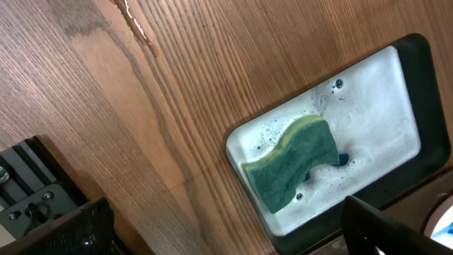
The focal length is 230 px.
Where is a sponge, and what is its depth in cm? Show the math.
Pixel: (297, 159)
Edge pixels: (254, 191), (330, 132)
Apparent span = √((330 - 254)² + (191 - 132)²) = 96 px
True span ≈ 11.2 cm
Depth = focal length · true span / apparent span = 230 · 11.2 / 96 = 26.8 cm
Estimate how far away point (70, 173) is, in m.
0.26
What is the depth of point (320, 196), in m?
0.32
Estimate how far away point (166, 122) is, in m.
0.27
